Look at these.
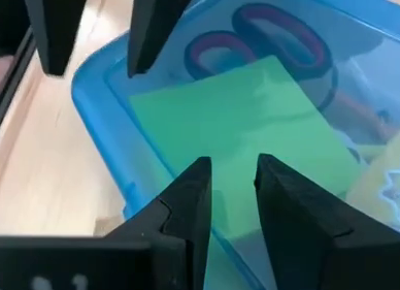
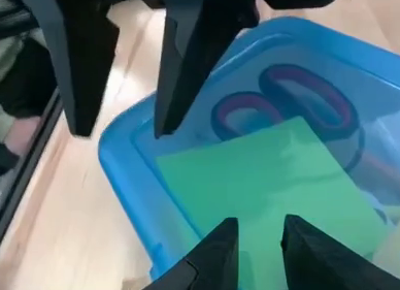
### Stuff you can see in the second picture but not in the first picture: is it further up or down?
up

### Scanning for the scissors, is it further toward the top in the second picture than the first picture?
no

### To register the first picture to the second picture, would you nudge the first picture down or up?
down

